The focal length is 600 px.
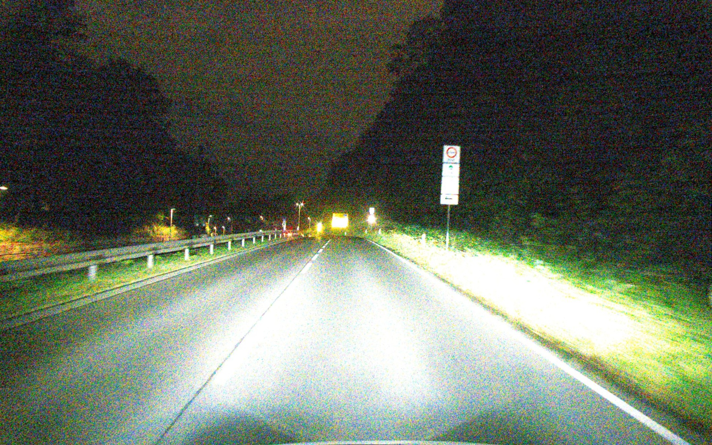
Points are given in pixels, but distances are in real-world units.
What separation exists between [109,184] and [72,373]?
45048 mm

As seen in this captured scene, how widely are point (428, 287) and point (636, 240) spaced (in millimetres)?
6909

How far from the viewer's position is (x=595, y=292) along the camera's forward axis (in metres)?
6.70

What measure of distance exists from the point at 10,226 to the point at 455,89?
1102 inches

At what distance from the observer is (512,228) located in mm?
14024

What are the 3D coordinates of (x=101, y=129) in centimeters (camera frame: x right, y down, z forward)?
(-1851, -601, 4252)

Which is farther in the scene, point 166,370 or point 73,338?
point 73,338

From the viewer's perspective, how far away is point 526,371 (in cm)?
632

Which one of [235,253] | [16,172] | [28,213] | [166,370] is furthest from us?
[28,213]

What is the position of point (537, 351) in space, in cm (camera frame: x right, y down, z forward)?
(215, 154, 731)

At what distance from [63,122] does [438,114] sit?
24.4 metres

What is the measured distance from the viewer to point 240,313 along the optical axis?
984 centimetres

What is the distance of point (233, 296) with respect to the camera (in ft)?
40.6

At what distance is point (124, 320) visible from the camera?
9.36 meters

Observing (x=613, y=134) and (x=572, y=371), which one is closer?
(x=572, y=371)

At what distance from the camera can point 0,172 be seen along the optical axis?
1378 inches

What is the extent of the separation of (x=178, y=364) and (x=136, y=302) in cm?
552

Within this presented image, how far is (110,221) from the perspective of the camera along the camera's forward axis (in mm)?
53362

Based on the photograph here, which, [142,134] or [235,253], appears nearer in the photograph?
[235,253]

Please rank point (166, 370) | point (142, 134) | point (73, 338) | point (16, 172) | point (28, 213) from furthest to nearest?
point (142, 134) → point (28, 213) → point (16, 172) → point (73, 338) → point (166, 370)

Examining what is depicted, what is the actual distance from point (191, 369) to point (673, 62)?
8824 millimetres

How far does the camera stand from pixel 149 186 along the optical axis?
5226cm

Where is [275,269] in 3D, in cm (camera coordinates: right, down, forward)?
(-274, 154, 1906)
